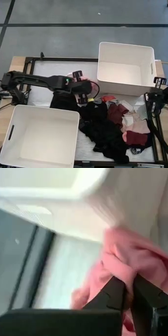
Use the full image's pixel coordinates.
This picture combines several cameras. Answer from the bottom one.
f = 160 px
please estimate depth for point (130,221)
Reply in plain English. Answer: 7.6 in.
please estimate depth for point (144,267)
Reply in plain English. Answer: 3.9 in.
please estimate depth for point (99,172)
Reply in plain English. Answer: 4.9 in.
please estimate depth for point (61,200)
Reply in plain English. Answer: 6.6 in.
